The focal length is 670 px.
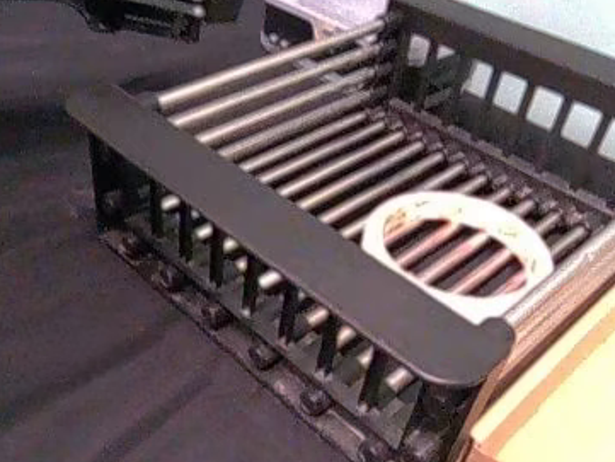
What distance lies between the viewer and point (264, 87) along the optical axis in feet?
1.254

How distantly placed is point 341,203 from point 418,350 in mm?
205

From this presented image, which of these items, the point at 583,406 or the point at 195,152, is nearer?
the point at 195,152

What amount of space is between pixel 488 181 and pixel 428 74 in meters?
0.085

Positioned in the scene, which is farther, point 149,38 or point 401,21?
point 149,38

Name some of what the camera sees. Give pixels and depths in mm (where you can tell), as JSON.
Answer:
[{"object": "crate", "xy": [268, 251], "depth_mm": 228}, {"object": "white ring", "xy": [454, 248]}]

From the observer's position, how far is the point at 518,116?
0.419m

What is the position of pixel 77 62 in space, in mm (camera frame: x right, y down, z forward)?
(-183, -134, 527)

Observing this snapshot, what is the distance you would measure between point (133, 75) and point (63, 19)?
0.426ft

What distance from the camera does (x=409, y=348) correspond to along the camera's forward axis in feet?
0.652

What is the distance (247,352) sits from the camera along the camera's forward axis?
295mm

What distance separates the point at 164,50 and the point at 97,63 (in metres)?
0.059

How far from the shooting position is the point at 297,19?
1.777ft

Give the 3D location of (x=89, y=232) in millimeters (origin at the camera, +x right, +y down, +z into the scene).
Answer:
(-120, 1, 359)

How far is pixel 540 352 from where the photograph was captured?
0.921ft

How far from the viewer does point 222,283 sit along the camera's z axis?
0.308m

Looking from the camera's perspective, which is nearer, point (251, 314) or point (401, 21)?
point (251, 314)

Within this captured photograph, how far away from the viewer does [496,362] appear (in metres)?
0.197
